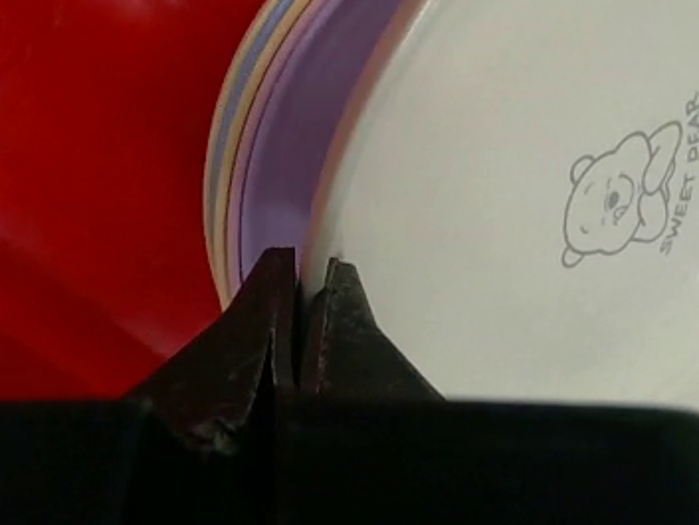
Estimate the distance between the camera and pixel (642,341).
21.7 centimeters
Estimate the distance between the camera and pixel (460,0).
13.2 centimeters
Estimate the distance between the camera and pixel (4,341).
25.8 centimeters
Estimate the distance between the camera and pixel (480,10).
13.6 centimeters
Estimate the distance between the camera and pixel (470,274).
17.0 centimeters
Estimate the distance between the camera and pixel (72,234).
25.9 centimeters
